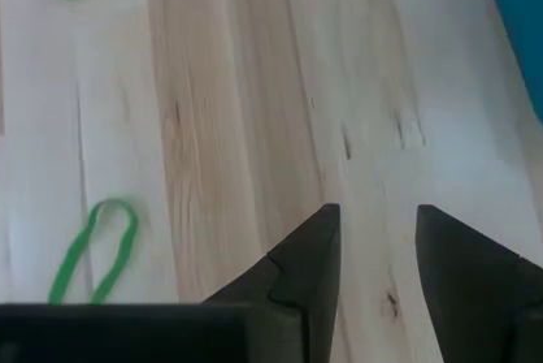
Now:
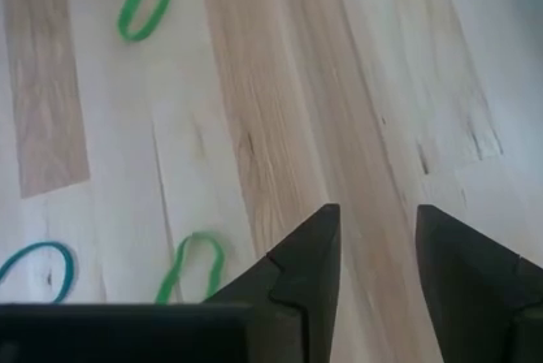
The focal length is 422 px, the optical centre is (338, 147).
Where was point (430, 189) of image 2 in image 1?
[351, 173]
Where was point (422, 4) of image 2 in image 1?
out of view
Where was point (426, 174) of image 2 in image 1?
[348, 159]
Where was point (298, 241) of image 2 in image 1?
on the gripper
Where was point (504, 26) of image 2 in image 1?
[440, 21]
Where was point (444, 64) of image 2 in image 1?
[378, 52]
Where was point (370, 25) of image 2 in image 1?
[310, 5]
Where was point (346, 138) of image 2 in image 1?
[273, 116]
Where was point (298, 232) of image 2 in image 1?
on the gripper
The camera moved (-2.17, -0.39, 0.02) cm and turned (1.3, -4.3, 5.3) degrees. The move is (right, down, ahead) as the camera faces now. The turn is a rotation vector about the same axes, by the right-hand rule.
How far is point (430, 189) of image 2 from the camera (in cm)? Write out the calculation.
In image 1: (351, 173)
Lens distortion: small
With the camera's turn undone = (351, 173) rotated by (-1.3, 4.3, -5.3) degrees = (386, 180)
Disparity in x = 386 - 430 = -44 px
Pixels from centre = 386 - 338 = 48 px
Depth = (focal length × move right - pixels from centre × move ahead) / disparity = (422 × (-2.17) - 48 × 0.02) / (-44) = (-915.74 - 0.96) / (-44) = -916.7 / (-44) = 20.8 cm
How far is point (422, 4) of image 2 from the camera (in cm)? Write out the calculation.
In image 1: out of view, so can't triangulate
Estimated depth ≈ 22.0 cm
